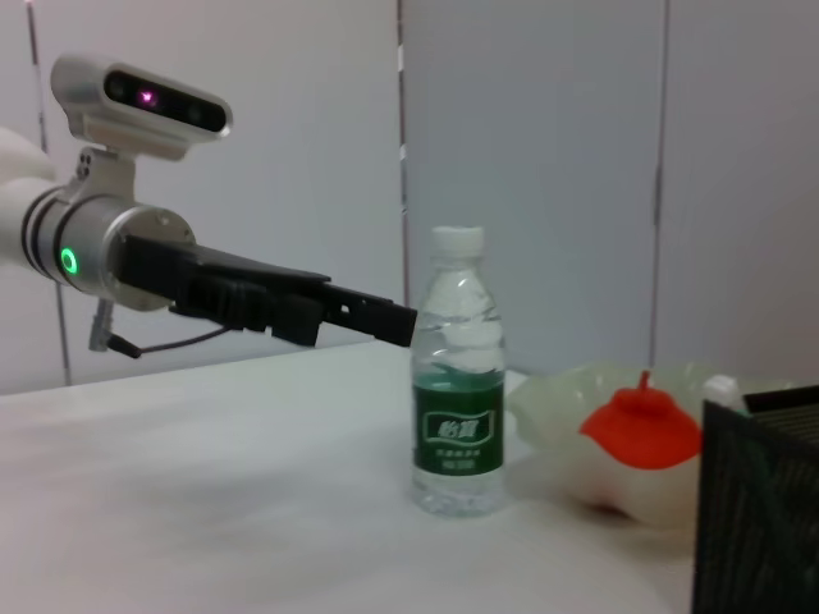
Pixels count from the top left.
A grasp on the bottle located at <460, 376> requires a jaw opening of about 5.8 cm.
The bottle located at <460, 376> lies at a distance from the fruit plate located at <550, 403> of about 13.5 cm.
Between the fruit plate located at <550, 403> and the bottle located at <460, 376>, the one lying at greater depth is the fruit plate.
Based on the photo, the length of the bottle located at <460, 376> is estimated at 17.8 cm.
